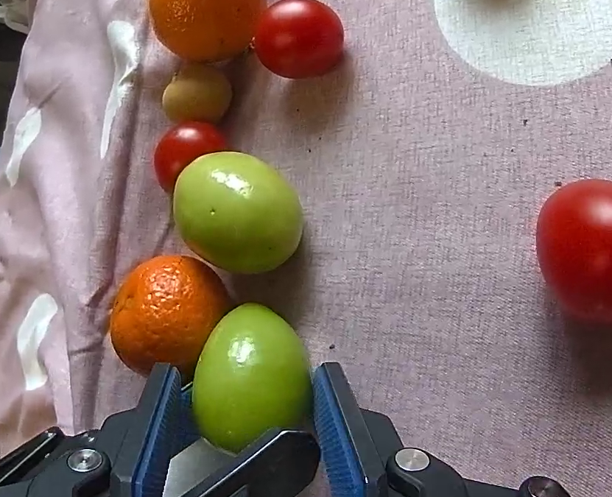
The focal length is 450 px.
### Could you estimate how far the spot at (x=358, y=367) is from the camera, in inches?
4.8in

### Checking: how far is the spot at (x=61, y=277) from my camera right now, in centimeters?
18.2cm

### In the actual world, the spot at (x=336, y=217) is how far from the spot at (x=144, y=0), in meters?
0.137m

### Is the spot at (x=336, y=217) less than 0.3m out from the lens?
yes

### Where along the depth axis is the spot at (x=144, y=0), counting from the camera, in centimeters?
17.5cm

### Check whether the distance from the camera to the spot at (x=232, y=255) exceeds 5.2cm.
yes

